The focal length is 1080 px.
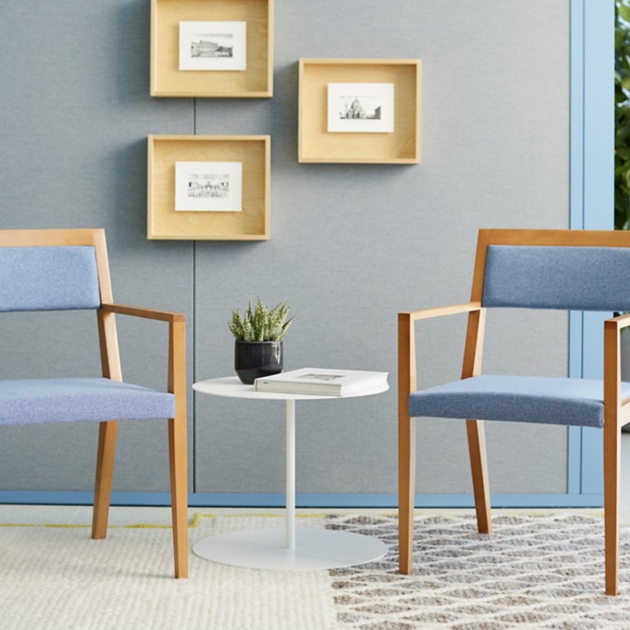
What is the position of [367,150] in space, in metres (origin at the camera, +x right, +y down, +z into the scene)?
(0.16, -0.51, 3.34)

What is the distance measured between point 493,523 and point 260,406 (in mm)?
797

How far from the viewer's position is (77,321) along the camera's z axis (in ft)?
11.0

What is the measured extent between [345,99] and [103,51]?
761 mm

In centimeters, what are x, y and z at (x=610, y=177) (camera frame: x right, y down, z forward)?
(92, -43, 338)

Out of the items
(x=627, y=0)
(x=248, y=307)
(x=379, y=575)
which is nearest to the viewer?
(x=379, y=575)

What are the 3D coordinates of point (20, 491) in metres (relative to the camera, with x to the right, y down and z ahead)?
(-0.93, 0.56, 3.39)

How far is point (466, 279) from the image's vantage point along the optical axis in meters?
3.37

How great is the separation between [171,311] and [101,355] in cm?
43

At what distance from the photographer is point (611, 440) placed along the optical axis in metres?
2.47

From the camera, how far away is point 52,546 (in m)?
2.88

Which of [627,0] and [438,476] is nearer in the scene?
[438,476]

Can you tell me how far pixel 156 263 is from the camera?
336 centimetres

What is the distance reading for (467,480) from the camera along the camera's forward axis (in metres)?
3.42

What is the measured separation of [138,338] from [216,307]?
0.27 metres

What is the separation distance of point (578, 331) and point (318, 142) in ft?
3.28

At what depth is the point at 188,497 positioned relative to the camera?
11.2ft

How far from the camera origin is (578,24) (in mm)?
3346

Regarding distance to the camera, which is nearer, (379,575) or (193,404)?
(379,575)

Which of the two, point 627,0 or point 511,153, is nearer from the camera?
point 511,153

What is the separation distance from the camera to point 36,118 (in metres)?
3.32

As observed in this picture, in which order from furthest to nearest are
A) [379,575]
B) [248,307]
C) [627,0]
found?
[627,0] → [248,307] → [379,575]

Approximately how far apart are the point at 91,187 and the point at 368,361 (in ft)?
3.33
